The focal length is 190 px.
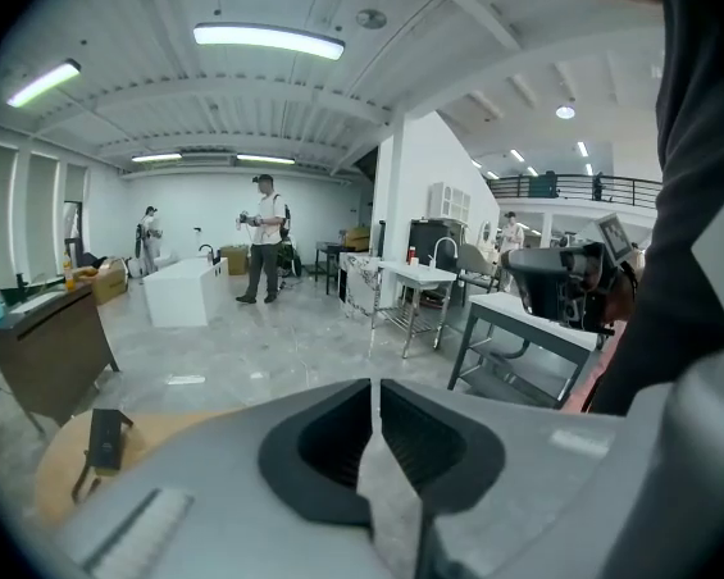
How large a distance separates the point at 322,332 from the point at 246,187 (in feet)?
14.329

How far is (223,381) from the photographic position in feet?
3.918

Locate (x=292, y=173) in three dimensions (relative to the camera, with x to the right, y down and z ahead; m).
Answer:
(-1.742, -2.855, 4.200)

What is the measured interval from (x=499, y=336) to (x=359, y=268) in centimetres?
164.5

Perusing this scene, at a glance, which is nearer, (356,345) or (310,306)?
(356,345)

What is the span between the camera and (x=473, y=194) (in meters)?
3.702

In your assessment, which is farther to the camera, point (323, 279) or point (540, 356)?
point (323, 279)

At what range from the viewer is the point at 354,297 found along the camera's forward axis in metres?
2.424

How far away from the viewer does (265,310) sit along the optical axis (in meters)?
2.445

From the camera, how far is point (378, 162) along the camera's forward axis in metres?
2.750

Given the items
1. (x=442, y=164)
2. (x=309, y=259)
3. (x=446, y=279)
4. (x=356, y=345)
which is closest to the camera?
(x=446, y=279)

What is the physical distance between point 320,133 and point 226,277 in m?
3.023

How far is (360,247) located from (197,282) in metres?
2.484

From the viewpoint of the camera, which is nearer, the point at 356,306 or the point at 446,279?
the point at 446,279

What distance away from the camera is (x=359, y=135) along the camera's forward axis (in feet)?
9.301

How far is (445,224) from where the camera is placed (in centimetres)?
192.8

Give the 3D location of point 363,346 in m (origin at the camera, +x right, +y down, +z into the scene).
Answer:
(0.010, 0.568, 1.870)

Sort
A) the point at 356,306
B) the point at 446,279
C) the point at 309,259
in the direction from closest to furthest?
the point at 446,279, the point at 356,306, the point at 309,259

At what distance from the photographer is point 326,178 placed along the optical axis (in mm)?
4532

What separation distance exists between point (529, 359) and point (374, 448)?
1120mm

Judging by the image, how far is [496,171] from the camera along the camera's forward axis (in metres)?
5.568

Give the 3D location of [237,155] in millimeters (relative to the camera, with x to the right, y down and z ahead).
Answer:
(-2479, -2602, 2965)

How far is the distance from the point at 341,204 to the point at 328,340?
4.371 m
